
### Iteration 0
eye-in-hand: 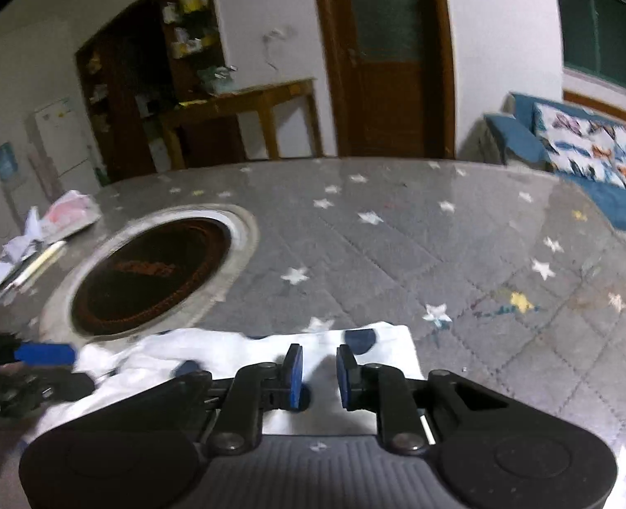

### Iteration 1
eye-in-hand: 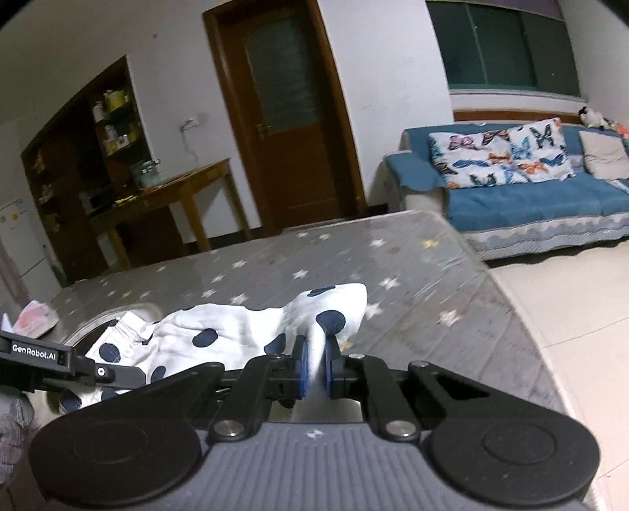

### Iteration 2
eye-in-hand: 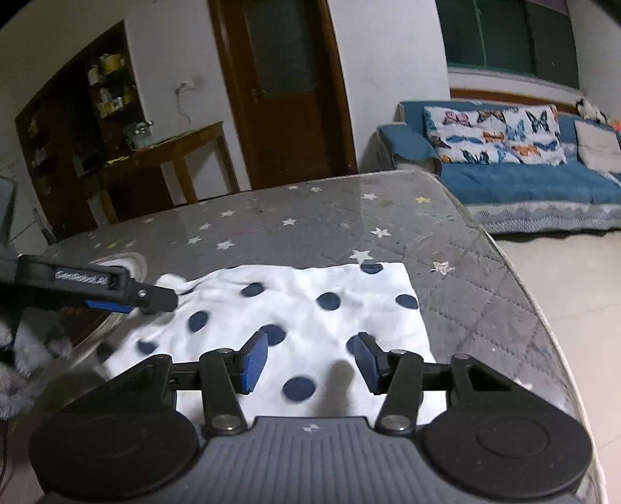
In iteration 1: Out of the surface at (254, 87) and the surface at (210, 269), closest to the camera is the surface at (210, 269).
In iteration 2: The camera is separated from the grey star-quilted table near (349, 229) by 0.37 meters.
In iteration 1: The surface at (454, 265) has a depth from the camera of 0.36 meters.
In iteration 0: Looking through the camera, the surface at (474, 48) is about 1.42 meters away.
